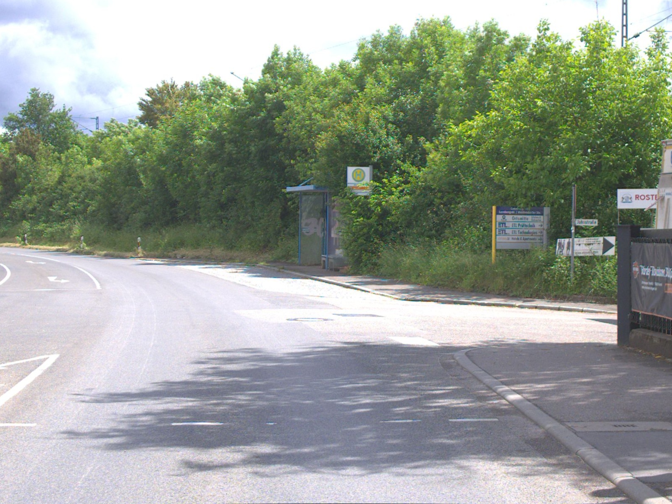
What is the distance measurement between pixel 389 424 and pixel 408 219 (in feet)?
112

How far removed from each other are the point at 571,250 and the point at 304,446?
25456 mm

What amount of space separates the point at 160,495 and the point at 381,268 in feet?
121

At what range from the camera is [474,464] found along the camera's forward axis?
30.0 feet

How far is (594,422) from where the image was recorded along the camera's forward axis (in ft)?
35.1

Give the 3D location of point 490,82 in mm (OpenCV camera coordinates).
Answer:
(4463, -4851, 41520)

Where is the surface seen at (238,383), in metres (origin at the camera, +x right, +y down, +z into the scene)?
(-0.93, 1.25, 13.82)

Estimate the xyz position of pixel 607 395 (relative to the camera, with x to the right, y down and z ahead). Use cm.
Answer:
(232, 121, 1232)

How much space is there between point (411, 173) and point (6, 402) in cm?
3450

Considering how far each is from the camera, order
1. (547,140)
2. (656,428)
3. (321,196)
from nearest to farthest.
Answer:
(656,428) → (547,140) → (321,196)

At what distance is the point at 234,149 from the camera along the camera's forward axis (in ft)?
207

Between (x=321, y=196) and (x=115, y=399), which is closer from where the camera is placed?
(x=115, y=399)

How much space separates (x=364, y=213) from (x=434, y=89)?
5132 millimetres

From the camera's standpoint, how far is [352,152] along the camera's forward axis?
152ft

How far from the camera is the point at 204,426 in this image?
10.9 metres

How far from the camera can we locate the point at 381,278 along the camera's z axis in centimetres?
4176

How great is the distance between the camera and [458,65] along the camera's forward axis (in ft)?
156

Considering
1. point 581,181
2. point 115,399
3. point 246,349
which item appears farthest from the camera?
point 581,181

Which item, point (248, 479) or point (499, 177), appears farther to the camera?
point (499, 177)

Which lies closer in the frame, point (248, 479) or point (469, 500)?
point (469, 500)

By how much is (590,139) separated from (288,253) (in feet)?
87.3

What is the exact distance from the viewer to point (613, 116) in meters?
35.0

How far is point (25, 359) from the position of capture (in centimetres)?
1633
